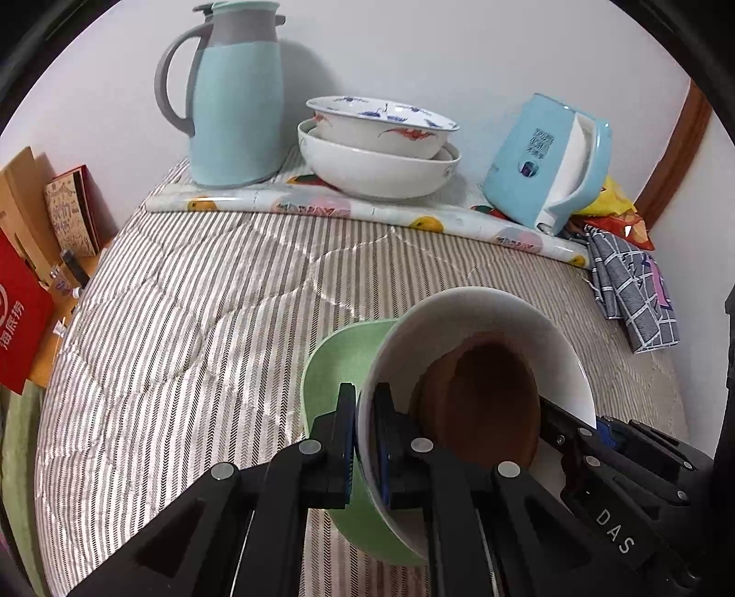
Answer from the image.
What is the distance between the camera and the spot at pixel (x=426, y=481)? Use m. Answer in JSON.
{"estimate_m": 0.07}

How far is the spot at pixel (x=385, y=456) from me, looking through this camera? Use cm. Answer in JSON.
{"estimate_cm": 8}

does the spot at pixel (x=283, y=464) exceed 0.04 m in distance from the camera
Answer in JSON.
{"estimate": true}

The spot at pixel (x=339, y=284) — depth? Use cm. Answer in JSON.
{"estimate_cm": 24}

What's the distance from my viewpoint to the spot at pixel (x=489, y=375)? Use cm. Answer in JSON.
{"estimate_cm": 13}

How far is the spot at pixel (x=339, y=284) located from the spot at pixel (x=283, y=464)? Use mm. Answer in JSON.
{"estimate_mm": 185}

